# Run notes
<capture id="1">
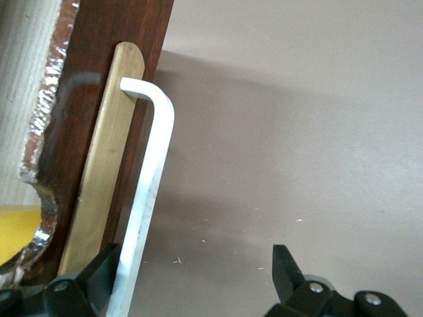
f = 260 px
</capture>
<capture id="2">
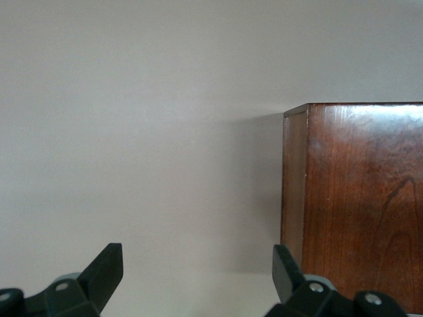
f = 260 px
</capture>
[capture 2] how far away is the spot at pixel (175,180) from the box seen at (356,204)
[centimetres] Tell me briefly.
Approximately 40.6 centimeters.
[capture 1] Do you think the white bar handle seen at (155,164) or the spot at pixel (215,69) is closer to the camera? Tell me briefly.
The white bar handle seen at (155,164) is closer.
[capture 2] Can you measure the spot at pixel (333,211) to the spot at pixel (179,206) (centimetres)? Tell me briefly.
They're about 37.4 centimeters apart.
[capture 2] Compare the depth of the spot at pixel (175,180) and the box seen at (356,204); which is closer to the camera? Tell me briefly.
Going with the box seen at (356,204).
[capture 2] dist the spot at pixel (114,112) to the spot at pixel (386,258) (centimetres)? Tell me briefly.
approx 64.2 centimeters
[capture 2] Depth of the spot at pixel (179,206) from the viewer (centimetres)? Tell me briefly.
Approximately 65.5 centimeters.
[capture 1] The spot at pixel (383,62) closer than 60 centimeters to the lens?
yes
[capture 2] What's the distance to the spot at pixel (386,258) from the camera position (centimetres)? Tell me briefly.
Depth: 41.0 centimeters.
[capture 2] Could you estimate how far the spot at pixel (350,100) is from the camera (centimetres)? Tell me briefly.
The spot at pixel (350,100) sits about 58.7 centimeters away.
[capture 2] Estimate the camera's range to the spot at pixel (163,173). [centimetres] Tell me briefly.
Around 65.0 centimeters.
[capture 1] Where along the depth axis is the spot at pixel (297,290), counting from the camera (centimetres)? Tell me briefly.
Estimated at 10.6 centimeters.
